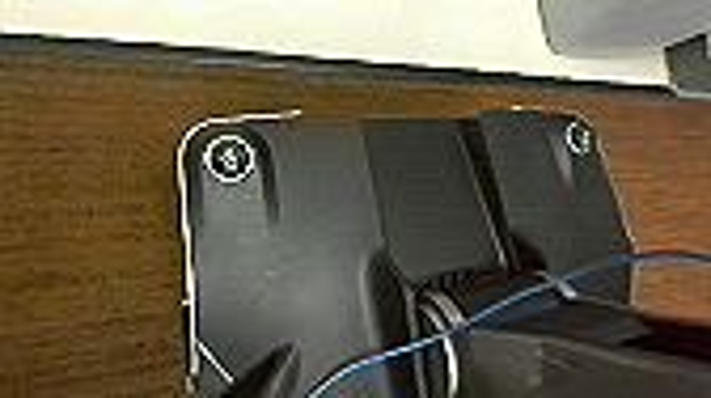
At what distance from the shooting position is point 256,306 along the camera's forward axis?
42.1cm

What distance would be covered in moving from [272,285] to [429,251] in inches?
8.41

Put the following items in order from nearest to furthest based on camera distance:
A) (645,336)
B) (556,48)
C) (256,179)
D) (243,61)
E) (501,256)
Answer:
(645,336), (256,179), (501,256), (243,61), (556,48)

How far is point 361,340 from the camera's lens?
0.432 m

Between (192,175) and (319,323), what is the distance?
218 millimetres

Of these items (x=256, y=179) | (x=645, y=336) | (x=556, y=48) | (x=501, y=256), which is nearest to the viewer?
(x=645, y=336)

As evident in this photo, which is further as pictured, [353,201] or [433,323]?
[353,201]

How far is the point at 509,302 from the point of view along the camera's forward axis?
393mm

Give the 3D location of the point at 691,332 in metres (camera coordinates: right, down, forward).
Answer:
(0.257, 0.102, 0.294)

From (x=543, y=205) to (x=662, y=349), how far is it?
29.6cm

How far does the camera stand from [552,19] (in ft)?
3.171

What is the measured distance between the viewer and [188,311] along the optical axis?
0.414m

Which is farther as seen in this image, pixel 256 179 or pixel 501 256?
pixel 501 256

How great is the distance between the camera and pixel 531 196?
0.567m

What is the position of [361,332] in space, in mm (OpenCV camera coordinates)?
(8, 150, 435)

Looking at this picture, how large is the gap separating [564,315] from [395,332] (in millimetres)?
171

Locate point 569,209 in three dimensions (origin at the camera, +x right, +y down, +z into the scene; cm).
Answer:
(32.6, 1.5, 58.6)

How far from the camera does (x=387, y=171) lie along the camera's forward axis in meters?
0.546

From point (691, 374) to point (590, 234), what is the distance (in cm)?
40.9

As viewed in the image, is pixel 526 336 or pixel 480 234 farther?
pixel 480 234

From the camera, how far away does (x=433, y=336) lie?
0.360 meters

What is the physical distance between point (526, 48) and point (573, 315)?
2.650 feet

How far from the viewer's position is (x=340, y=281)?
44.8cm
